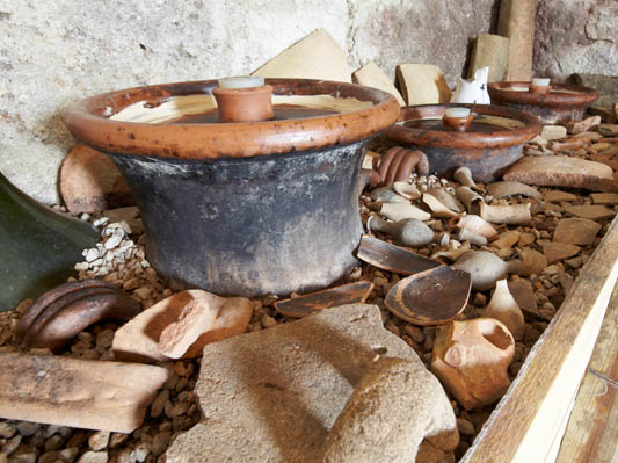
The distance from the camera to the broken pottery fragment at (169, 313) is 57.3 cm.
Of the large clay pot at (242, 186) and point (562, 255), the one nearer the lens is the large clay pot at (242, 186).
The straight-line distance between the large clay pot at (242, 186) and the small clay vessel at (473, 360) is 30.4 cm.
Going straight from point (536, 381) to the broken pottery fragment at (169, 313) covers 38.9 cm.
